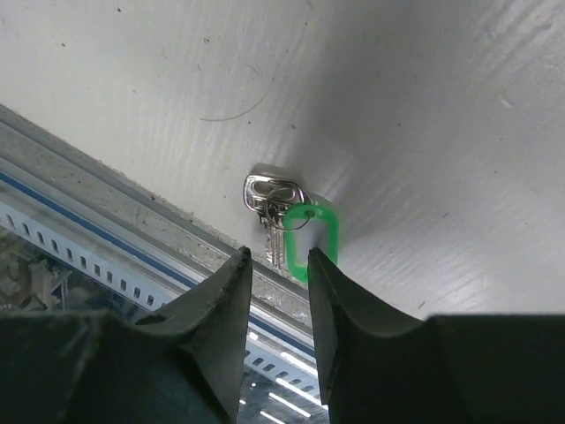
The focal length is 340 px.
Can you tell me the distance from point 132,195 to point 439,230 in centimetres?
14.2

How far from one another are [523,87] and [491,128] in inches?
0.49

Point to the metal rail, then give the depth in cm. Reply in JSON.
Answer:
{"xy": [106, 190], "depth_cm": 17.7}

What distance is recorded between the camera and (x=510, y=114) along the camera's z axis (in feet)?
0.30

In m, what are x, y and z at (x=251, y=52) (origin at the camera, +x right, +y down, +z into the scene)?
(-0.010, -0.049, 0.104)

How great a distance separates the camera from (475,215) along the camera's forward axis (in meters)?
0.11

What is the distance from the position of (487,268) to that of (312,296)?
0.217 ft

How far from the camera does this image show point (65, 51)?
0.13m

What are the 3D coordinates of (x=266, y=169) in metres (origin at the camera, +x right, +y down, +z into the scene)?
(-0.007, -0.017, 0.131)

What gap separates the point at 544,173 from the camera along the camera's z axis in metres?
0.10

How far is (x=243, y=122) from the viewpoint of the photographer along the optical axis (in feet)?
0.40

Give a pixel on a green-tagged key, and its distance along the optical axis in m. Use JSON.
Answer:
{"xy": [318, 234], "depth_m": 0.142}

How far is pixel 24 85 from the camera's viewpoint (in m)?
0.14

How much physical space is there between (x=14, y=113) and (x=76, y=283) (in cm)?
14.6

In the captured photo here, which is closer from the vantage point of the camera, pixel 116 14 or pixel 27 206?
pixel 116 14

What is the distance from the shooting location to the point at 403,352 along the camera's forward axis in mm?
45

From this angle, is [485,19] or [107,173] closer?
[485,19]

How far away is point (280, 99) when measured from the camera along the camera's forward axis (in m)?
0.11

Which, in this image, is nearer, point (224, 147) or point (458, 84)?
point (458, 84)
